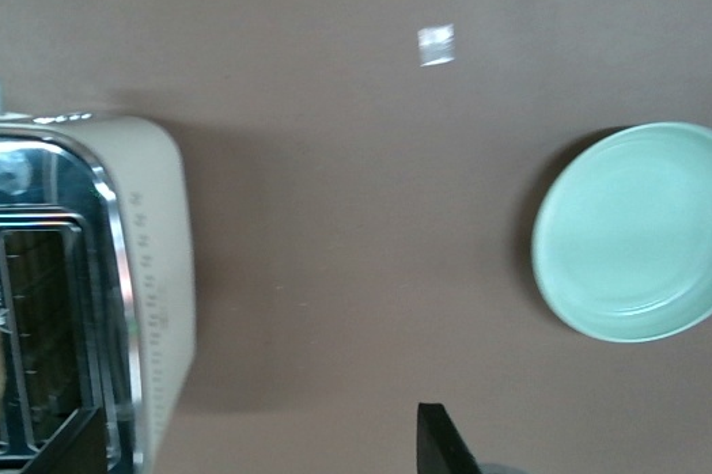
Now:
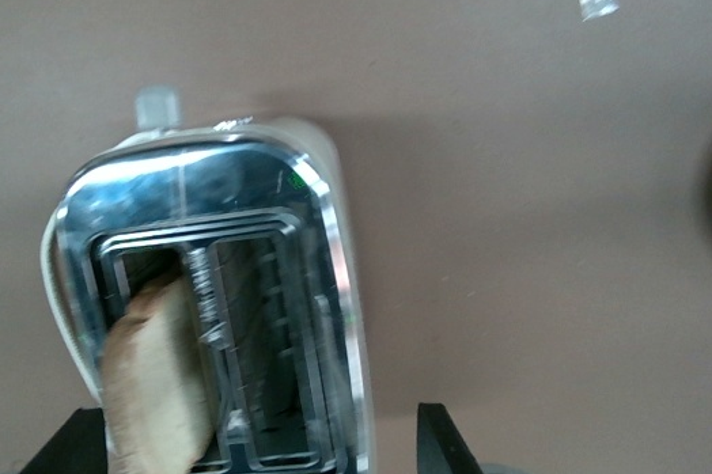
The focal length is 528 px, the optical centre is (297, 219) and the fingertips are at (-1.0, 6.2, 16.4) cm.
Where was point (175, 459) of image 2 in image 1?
out of view
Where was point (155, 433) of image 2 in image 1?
out of view
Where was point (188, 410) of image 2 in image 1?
out of view
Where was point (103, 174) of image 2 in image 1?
out of view
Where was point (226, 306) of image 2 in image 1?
[11, 294]
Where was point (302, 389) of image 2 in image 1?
[82, 379]
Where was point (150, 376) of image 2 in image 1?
out of view
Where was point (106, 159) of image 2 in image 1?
out of view
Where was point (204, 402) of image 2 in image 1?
out of view
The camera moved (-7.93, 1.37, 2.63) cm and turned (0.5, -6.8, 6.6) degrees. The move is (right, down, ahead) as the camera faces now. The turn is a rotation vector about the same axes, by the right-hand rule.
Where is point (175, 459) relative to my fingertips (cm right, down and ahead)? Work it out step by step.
Match in image 1: out of view, so can't triangulate
Depth ≈ 28.0 cm
Right of the camera ≈ -6.5 cm
Down from the camera ≈ 12.9 cm
Offset = (right, down, depth) - fingertips = (-6.5, 12.9, 28.0) - (-1.0, 6.2, 16.4) = (-5.5, 6.7, 11.6) cm
Between the fingers? no
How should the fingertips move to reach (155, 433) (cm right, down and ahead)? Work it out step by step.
Match in image 1: out of view, so can't triangulate
Depth ≈ 26.2 cm
Right of the camera = (x - centre x) × depth / focal length = (155 - 297) × 26.2 / 528 = -7.0 cm
Down from the camera = (y - centre y) × depth / focal length = (433 - 219) × 26.2 / 528 = 10.6 cm
Offset = (right, down, depth) - fingertips = (-7.0, 10.6, 26.2) - (-1.0, 6.2, 16.4) = (-6.0, 4.4, 9.8) cm
Between the fingers? no
